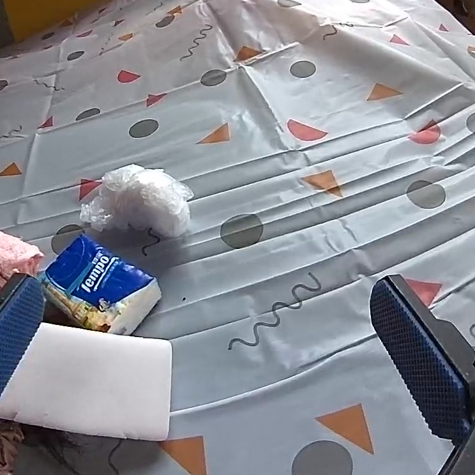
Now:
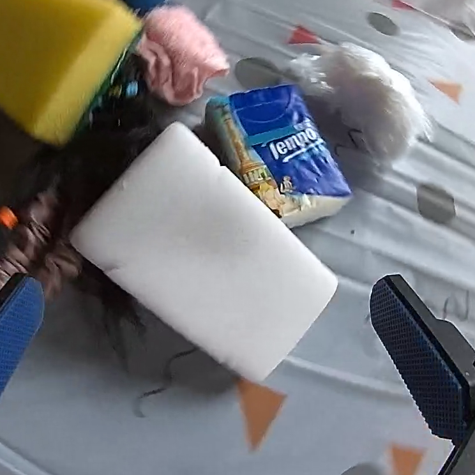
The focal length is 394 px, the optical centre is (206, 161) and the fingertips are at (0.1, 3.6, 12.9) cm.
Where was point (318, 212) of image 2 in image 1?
[142, 305]
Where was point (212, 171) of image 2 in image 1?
[50, 331]
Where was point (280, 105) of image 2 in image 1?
[77, 254]
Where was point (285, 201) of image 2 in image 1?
[107, 315]
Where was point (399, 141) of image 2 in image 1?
[169, 217]
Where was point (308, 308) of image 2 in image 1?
[161, 374]
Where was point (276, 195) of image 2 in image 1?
[99, 314]
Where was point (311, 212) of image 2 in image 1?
[133, 308]
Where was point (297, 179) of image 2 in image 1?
[109, 295]
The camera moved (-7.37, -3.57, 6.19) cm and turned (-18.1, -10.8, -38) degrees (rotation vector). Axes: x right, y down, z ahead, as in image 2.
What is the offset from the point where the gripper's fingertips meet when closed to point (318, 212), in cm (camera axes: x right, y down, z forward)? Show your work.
In image 1: (142, 305)
Lens distortion: too large to triangulate
Depth by eye: about 18.2 cm
Right of the camera: about 5.4 cm
Down from the camera: about 2.5 cm
From the fingertips = (right, down, depth) - fingertips = (5.4, 2.5, 18.2) - (0.1, 3.6, 12.9) = (5.3, -1.1, 5.3) cm
Would the fingertips close on that exact spot? no
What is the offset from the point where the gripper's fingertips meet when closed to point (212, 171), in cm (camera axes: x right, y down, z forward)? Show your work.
In image 1: (50, 331)
Lens distortion: too large to triangulate
Depth by eye: about 13.6 cm
Right of the camera = (x - centre x) * depth / focal length = (212 - 206) * 13.6 / 394 = 0.2 cm
Down from the camera = (y - centre y) * depth / focal length = (171 - 161) * 13.6 / 394 = 0.3 cm
From the fingertips = (right, down, depth) - fingertips = (0.2, 0.3, 13.6) - (0.1, 3.6, 12.9) = (0.1, -3.3, 0.7) cm
Would the fingertips close on that exact spot? no
